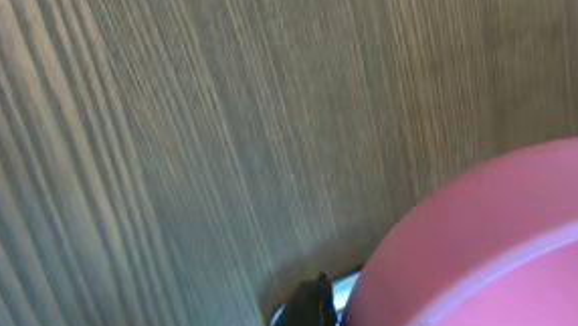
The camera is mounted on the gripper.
The point at <520, 67> vs the point at <312, 29>, which is nearer the lens? Reply in plain English.
Weighing the point at <520, 67> against the point at <312, 29> for camera distance, the nearer is the point at <312, 29>.
Camera-to-point at <512, 199> range (centimeters)? Reply in plain English.
The point at <512, 199> is at a depth of 8.2 centimetres.
What depth would a depth sensor at the camera report for the point at <217, 181> (centimeters)? Reply in plain English.
In camera coordinates, the point at <217, 181> has a depth of 28.0 centimetres.
So how far away from us is the point at <417, 98> in this picture (centimeters)? Reply in plain English.
The point at <417, 98> is at a depth of 30.5 centimetres.
camera to the point at <269, 320> distance pls
In centimeters, please. Reply in plain English.
The picture puts the point at <269, 320> at a depth of 31.9 centimetres.
Distance of the point at <106, 229> from the lens (centimeters)? Reply in plain English.
The distance between the camera and the point at <106, 229> comes out to 27.0 centimetres.
